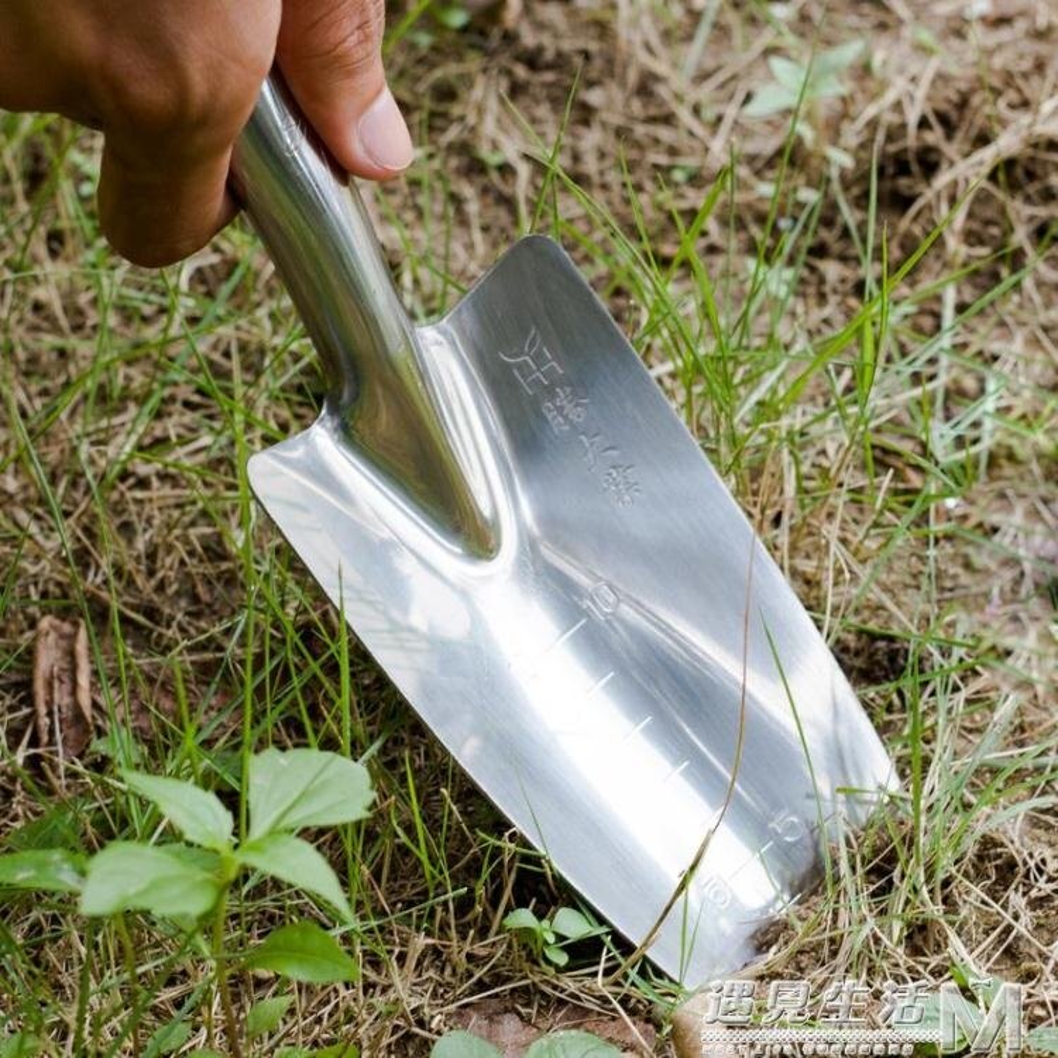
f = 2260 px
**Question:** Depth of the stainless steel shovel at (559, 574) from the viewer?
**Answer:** about 46.2 centimetres

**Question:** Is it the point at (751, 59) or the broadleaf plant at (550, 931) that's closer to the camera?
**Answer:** the broadleaf plant at (550, 931)

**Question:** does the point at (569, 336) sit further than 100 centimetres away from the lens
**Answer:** no

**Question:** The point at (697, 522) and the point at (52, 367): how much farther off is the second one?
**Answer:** about 7.5 centimetres

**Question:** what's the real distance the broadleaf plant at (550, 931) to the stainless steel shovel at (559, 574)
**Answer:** about 7.6 centimetres

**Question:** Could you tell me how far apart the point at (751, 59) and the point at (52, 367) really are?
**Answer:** about 20.4 centimetres

